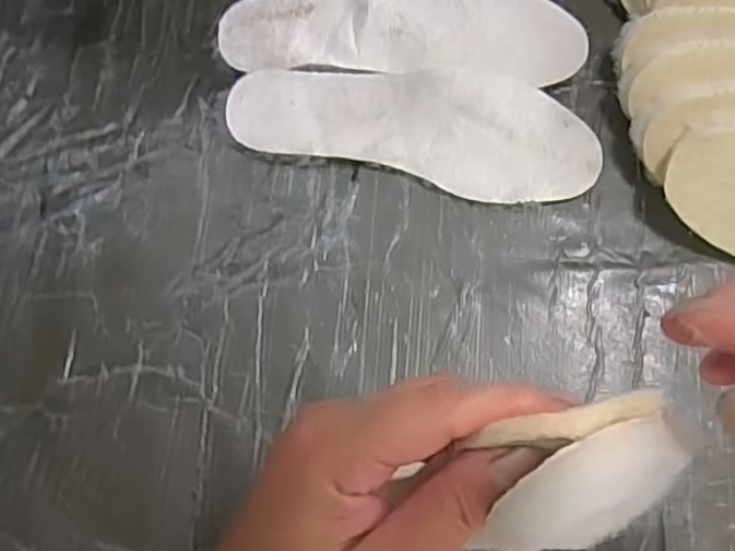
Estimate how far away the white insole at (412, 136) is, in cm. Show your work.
Edge pixels: (230, 90), (602, 164)
Actual span ≈ 29.5 cm
Span in pixels = √((602 − 230)² + (164 − 90)²) = 379 px
Focal length ≈ 700 px
Depth = focal length × actual span / span in pixels = 700 × 29.5 / 379 = 54.5 cm
